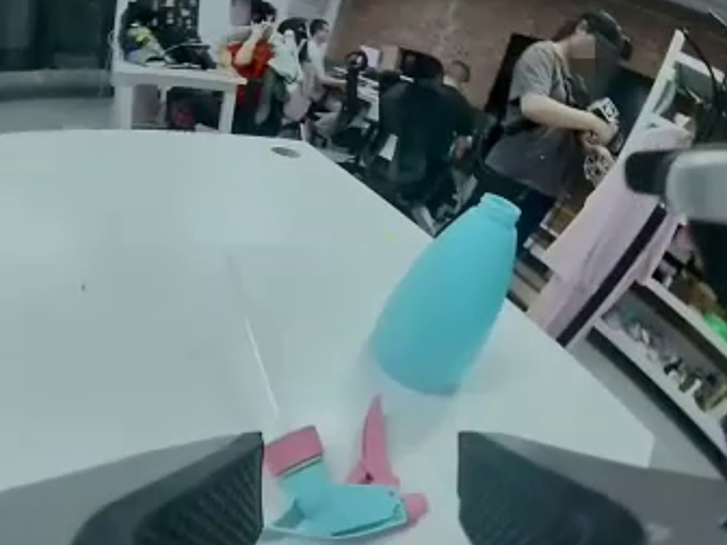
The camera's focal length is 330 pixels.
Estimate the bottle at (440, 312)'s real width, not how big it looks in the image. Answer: about 6.5 cm
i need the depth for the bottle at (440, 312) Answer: about 20.7 cm
